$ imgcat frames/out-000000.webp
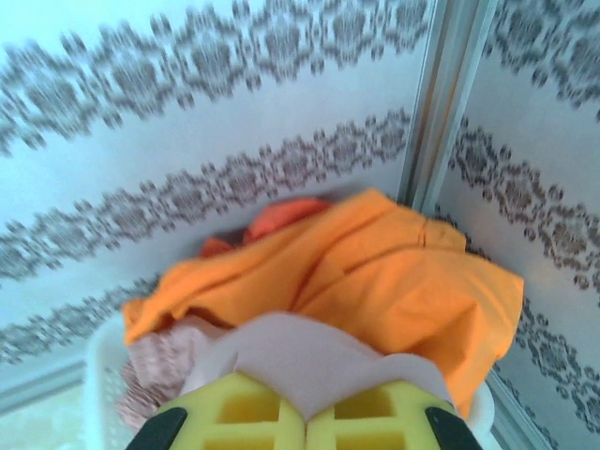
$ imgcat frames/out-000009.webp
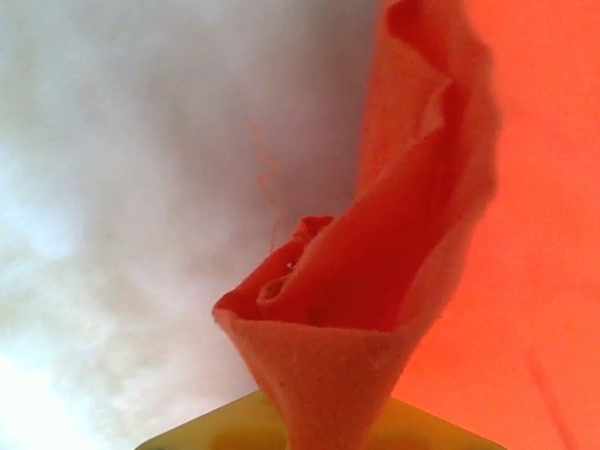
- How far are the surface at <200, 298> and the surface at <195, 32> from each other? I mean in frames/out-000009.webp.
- Just about 7.6 centimeters.
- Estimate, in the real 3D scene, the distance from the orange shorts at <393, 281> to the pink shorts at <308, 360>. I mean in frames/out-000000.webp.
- Roughly 26.4 centimeters in a straight line.
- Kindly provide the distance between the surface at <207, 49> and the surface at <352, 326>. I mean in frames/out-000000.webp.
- Straight line: 26.1 centimeters.
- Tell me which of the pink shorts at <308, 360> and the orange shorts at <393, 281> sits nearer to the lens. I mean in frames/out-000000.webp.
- It's the pink shorts.
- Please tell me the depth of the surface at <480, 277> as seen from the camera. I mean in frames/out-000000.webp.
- It's 33.3 centimeters away.
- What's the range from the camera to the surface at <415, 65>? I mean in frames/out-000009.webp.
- It's 14.4 centimeters away.
